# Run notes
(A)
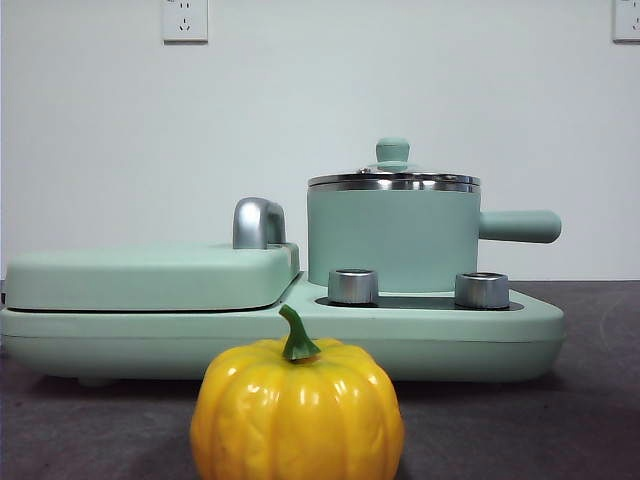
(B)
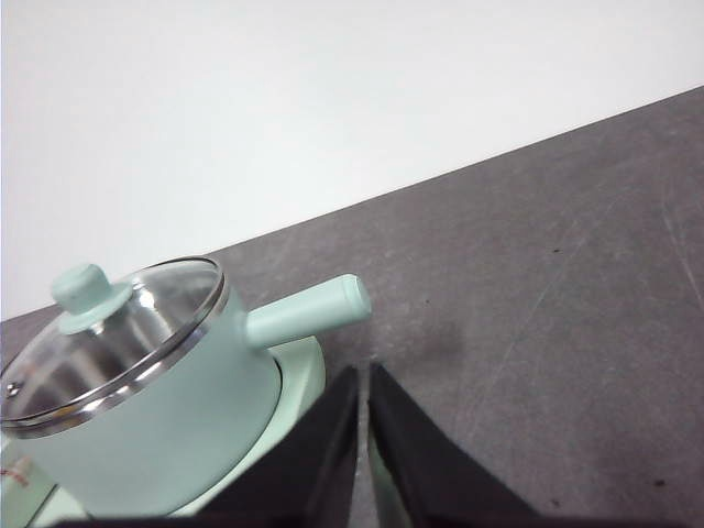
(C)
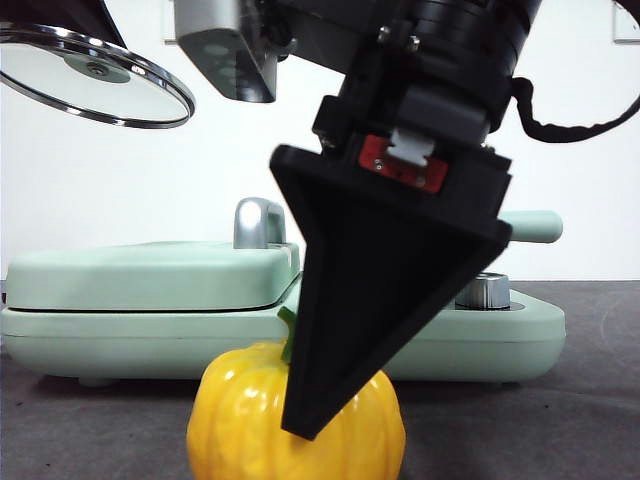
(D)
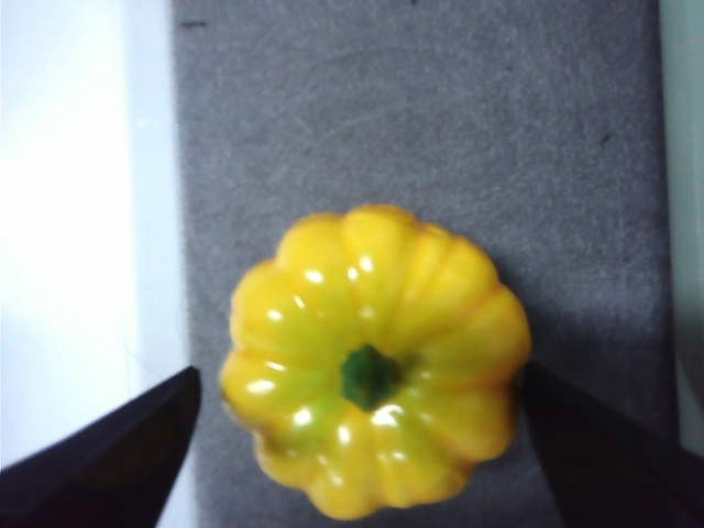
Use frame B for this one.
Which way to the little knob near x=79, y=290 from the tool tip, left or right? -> Left.
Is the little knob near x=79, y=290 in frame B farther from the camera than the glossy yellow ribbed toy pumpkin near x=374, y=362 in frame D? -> Yes.
